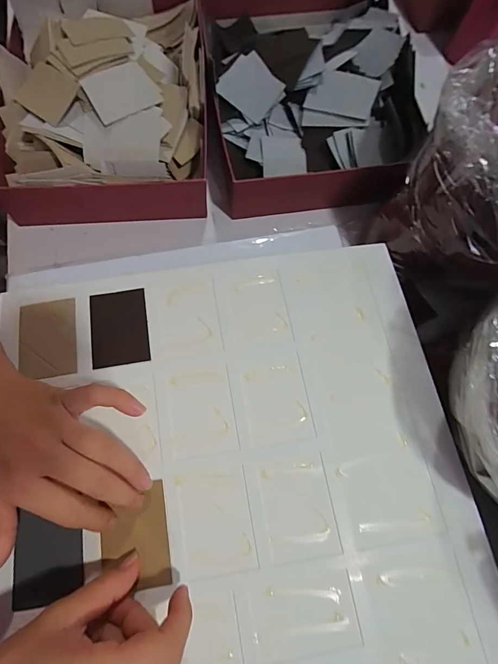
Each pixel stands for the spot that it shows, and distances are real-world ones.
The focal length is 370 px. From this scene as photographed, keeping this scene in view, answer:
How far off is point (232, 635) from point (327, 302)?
256mm

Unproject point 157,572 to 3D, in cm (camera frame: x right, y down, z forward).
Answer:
(-6.4, 16.7, 25.2)

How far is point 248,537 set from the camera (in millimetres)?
264

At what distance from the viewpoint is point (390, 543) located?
270mm

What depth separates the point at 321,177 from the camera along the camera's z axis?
14.64 inches

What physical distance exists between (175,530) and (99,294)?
20.1 centimetres

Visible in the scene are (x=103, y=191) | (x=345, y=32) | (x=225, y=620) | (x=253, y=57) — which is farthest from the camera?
(x=345, y=32)

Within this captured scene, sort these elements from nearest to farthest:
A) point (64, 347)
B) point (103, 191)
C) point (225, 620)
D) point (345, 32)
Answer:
point (225, 620)
point (64, 347)
point (103, 191)
point (345, 32)

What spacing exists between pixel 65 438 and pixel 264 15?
0.553 metres

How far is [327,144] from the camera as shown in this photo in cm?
38.9

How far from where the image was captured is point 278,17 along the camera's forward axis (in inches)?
19.31

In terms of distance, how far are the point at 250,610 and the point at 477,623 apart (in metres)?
0.155

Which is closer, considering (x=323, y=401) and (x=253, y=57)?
(x=323, y=401)

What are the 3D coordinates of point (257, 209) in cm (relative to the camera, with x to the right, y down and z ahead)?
(0.8, -13.0, 40.3)

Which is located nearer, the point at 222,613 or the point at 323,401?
the point at 222,613

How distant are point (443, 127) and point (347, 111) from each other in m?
0.123

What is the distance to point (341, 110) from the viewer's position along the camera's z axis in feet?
1.284

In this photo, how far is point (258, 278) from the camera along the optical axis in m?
0.336

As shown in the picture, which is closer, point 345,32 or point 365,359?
point 365,359

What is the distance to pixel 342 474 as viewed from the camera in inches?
11.10

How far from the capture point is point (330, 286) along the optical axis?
339 mm

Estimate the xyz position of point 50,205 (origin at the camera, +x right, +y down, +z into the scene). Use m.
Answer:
(-0.203, -0.128, 0.369)

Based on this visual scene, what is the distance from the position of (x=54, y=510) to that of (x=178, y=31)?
503 mm
